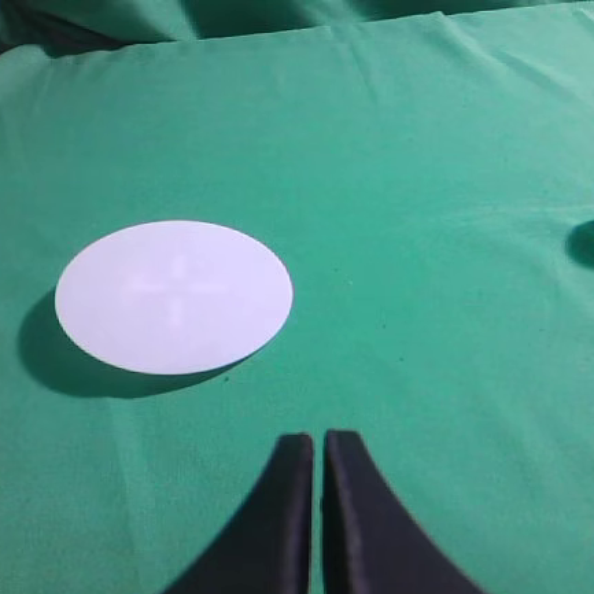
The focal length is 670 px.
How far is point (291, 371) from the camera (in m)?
0.311
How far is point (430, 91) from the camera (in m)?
0.539
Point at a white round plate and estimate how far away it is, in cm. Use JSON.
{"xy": [163, 298], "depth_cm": 34.6}
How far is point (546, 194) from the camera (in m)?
0.411
